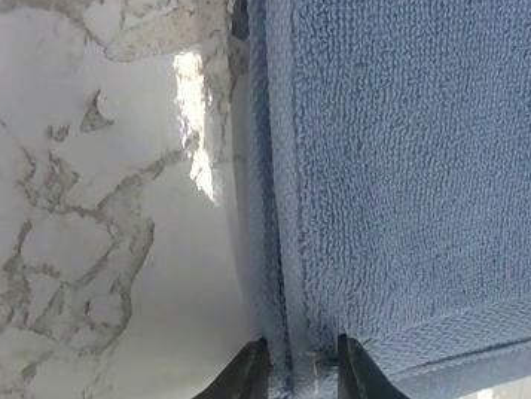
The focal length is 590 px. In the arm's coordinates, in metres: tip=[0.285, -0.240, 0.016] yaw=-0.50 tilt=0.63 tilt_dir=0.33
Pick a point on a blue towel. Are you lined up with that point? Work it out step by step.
Blue towel: pixel (510, 164)
Where the gripper would land if it went straight down: (299, 354)
Gap right in the picture ≈ 0.064 m
Gap up in the picture ≈ 0.042 m
Picture right, in the arm's axes = (cos(yaw), sin(yaw)) = (cos(-0.50), sin(-0.50)) = (0.878, -0.479)
Picture up, in the arm's axes = (-sin(yaw), cos(yaw)) = (0.479, 0.878)
Move = gap right × picture right + gap up × picture up = 0.064 × (0.878, -0.479) + 0.042 × (0.479, 0.878) = (0.076, 0.006) m
Target = tip + move = (0.285, -0.240) + (0.076, 0.006) = (0.361, -0.234) m
Length of the move = √(0.076² + 0.006²) = 0.076 m
Lined up (within 0.02 m)? 0.076 ≥ 0.02, so no
